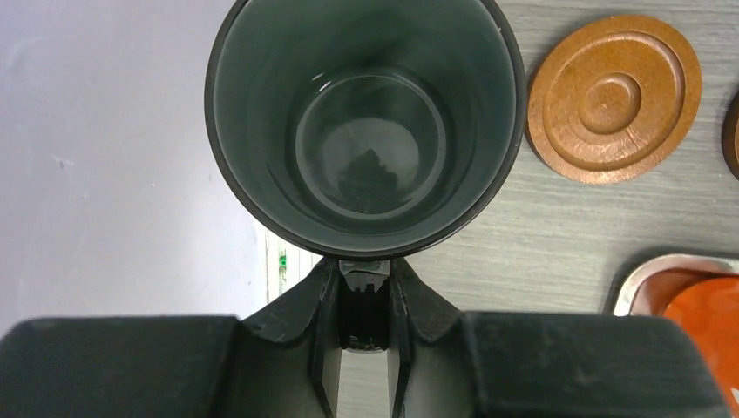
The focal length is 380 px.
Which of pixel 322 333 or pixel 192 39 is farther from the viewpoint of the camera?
pixel 192 39

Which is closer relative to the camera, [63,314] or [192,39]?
[192,39]

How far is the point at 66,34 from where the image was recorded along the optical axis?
290mm

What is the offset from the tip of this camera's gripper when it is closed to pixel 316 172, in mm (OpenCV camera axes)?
(-19, -34, 8)

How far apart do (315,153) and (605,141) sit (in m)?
0.215

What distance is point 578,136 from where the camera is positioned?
0.261 metres

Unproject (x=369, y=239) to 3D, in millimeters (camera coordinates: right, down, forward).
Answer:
(0, 10, 128)

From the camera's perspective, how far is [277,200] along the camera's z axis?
0.425 feet

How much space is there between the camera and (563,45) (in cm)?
24.5

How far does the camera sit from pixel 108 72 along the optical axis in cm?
29.5

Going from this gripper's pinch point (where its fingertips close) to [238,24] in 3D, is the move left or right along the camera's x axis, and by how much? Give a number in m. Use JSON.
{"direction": "left", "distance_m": 0.038}

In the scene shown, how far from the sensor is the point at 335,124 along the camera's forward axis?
0.158m

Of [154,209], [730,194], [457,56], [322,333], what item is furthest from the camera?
[154,209]

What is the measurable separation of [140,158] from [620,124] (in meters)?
0.370

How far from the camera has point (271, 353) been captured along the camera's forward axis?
5.0 centimetres

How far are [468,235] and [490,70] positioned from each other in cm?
19.5

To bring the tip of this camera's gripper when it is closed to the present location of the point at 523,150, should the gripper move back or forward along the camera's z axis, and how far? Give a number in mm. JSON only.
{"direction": "forward", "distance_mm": 127}

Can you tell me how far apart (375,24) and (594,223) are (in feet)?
0.789

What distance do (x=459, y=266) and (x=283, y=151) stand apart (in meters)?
0.207

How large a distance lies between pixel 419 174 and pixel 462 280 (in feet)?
0.585

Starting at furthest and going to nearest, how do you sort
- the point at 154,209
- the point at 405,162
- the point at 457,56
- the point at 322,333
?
the point at 154,209
the point at 405,162
the point at 457,56
the point at 322,333

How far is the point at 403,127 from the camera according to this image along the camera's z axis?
0.520ft

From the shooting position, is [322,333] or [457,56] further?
[457,56]

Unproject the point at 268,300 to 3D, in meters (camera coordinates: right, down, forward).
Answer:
(-0.090, 0.080, 0.338)

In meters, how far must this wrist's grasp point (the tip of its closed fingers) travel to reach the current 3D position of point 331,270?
0.036

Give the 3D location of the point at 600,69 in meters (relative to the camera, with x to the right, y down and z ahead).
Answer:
(0.153, -0.094, 0.247)

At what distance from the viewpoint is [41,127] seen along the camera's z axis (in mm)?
316
